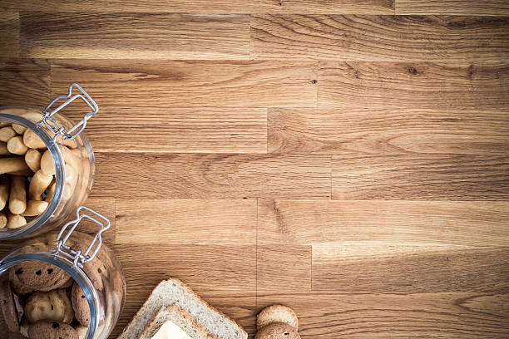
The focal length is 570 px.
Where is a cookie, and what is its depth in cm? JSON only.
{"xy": [40, 275], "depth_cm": 55.6}
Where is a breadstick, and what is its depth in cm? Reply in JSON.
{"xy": [17, 195], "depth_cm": 54.6}
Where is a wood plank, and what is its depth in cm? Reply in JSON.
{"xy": [189, 82], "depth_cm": 66.4}
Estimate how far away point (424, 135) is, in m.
0.678
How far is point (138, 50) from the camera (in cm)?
66.3
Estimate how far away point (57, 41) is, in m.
0.660
